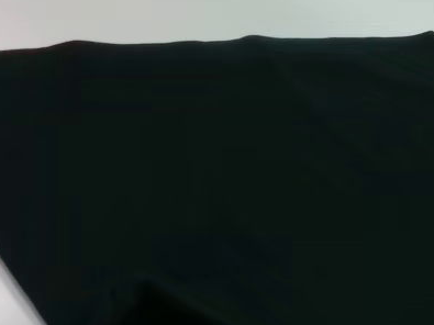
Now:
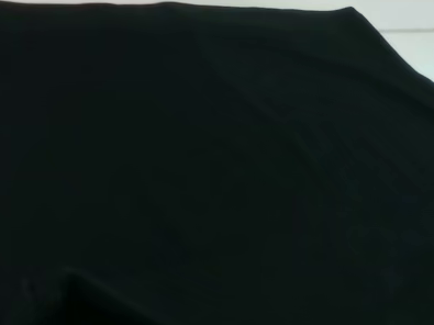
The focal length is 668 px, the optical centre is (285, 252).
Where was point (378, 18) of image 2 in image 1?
out of view
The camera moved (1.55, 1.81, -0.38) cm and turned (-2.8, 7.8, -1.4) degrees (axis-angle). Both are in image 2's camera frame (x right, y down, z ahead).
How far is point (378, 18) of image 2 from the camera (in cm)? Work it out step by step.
Match in image 1: out of view, so can't triangulate
Depth ~ 74.0 cm
